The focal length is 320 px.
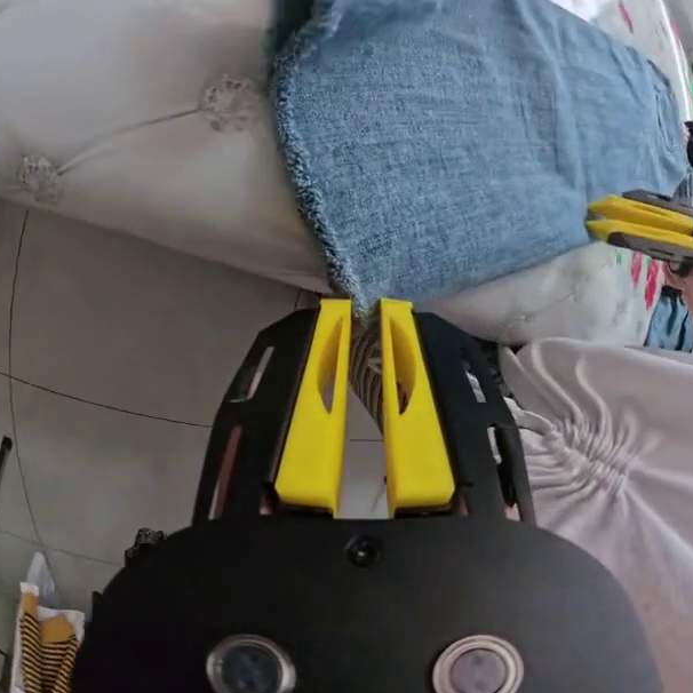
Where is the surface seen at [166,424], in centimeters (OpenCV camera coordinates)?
(-64.4, 29.4, 104.9)

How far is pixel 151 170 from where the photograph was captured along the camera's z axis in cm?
14.0

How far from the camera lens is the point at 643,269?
487 mm

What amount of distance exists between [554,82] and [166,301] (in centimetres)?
108.6

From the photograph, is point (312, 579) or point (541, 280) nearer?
point (312, 579)

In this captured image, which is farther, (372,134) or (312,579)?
(372,134)

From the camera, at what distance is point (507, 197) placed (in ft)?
0.747

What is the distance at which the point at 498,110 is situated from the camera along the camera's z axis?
208mm

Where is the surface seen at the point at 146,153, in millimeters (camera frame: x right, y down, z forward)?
(-110, -98, 134)

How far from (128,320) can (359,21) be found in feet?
3.437

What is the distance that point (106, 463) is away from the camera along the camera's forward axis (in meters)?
0.955

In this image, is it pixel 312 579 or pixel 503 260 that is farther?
pixel 503 260

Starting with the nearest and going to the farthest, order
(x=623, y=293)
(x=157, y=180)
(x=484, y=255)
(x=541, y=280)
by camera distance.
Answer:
(x=157, y=180) → (x=484, y=255) → (x=541, y=280) → (x=623, y=293)

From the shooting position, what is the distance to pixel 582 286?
342 mm

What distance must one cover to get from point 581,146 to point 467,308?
0.270m

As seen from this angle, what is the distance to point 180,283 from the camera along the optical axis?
36.90 inches

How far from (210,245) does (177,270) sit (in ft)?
2.896

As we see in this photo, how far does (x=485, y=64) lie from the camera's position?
0.190 m

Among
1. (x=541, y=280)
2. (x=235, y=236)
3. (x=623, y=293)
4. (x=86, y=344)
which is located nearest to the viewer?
(x=235, y=236)

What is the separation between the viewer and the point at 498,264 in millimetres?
238

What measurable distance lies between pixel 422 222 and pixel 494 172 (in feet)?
0.315

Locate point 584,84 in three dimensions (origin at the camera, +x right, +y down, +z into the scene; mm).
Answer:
(311, -333, 250)

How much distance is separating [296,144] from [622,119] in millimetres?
550
